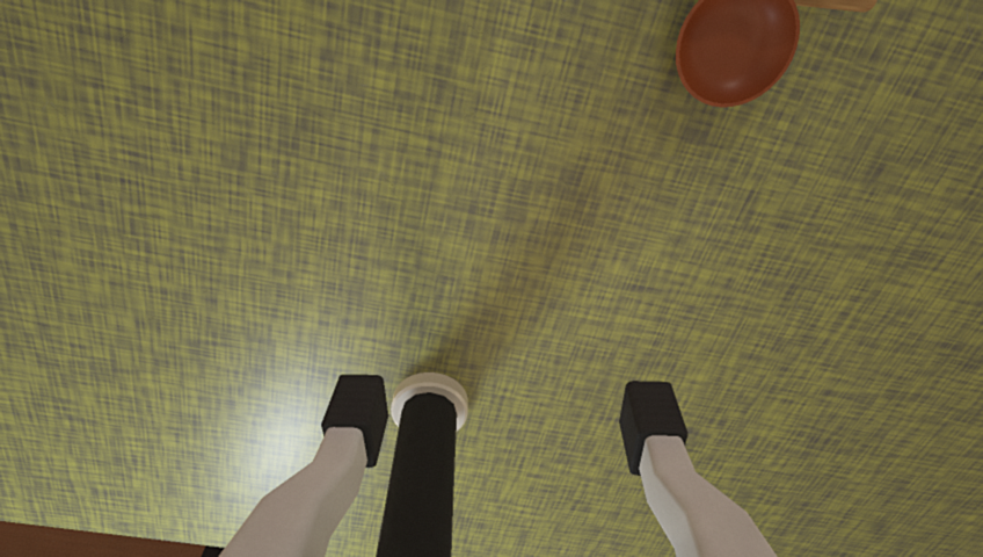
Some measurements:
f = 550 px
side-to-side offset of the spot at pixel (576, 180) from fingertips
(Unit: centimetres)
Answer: 6.5 cm to the right
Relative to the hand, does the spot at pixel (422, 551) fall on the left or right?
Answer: Left
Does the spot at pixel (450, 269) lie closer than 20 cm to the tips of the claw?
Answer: No
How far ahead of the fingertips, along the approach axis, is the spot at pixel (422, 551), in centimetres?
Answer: 16.1 cm
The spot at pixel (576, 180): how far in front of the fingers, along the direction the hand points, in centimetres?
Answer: 40.2 cm
